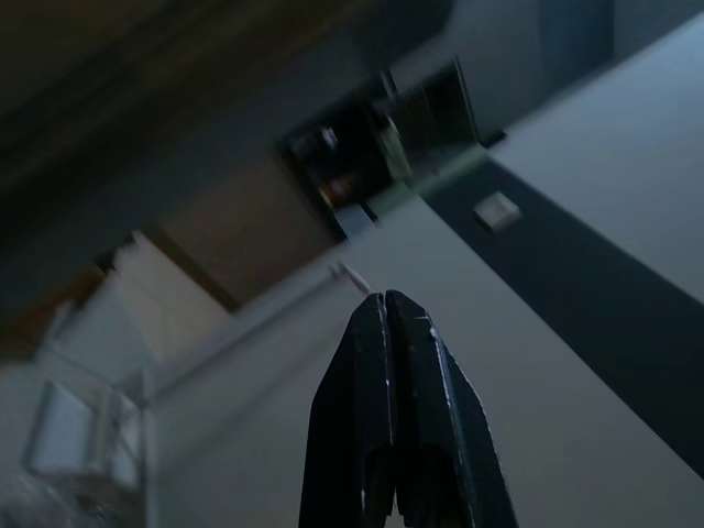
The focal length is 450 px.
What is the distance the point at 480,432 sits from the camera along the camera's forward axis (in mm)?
73

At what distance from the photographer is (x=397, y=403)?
0.253 ft

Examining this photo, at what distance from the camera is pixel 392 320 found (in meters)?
0.10
